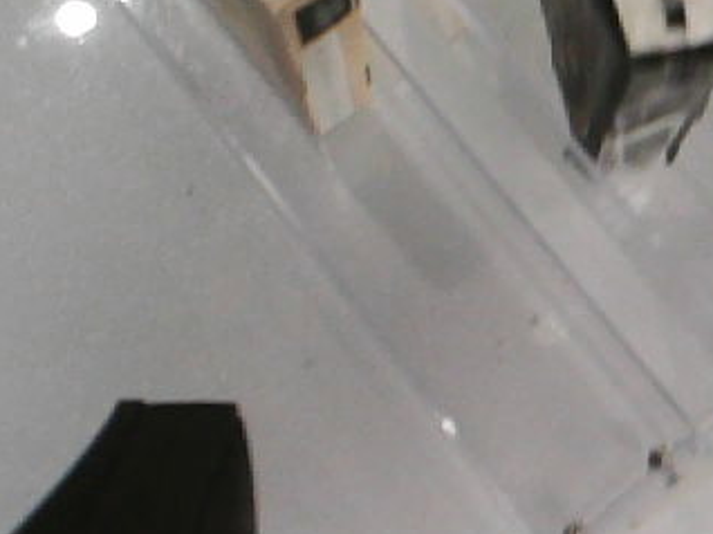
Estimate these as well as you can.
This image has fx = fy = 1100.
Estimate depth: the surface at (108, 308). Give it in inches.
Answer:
13 in
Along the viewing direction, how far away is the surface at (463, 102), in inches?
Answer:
14 in
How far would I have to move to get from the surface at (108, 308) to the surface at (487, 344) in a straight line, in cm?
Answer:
11 cm
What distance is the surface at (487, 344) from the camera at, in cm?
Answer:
33 cm
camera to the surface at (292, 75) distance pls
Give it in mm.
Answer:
309 mm
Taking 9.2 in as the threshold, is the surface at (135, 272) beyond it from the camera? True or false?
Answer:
True
